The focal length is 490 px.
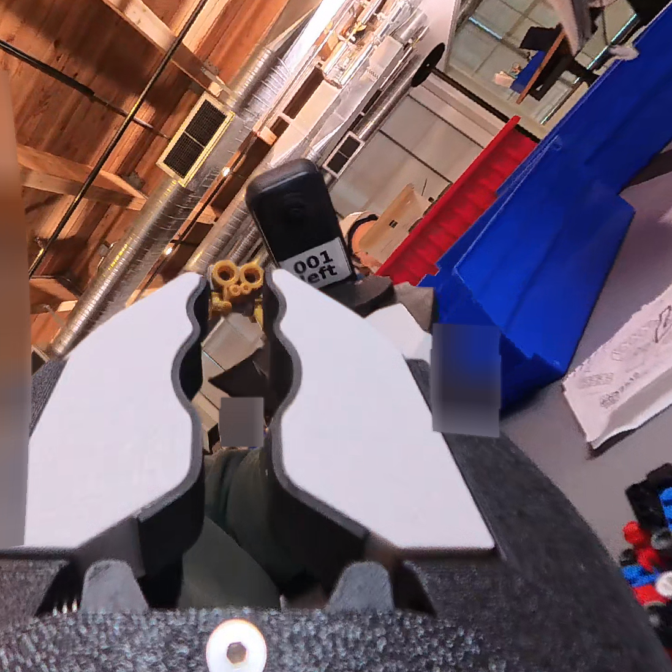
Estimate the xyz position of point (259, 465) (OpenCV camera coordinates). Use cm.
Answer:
(-7.5, 11.4, 43.9)

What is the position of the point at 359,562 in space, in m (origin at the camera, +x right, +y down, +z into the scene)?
(0.002, 0.030, 0.069)

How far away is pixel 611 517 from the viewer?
23.1 cm

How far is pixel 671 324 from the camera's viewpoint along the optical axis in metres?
0.291

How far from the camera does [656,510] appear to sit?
0.567 ft

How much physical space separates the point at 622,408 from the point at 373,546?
0.757ft

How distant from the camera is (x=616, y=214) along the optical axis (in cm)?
51.9

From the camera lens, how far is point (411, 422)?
0.087 m

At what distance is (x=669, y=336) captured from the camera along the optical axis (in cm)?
28.6

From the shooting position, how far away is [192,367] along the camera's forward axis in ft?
0.321

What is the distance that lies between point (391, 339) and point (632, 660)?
17.0 cm

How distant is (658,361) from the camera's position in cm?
27.9

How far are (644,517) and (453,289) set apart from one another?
497mm

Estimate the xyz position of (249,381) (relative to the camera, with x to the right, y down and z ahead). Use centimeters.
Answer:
(-26.0, 12.1, 134.1)

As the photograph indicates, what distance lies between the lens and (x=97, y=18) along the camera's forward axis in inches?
111.87
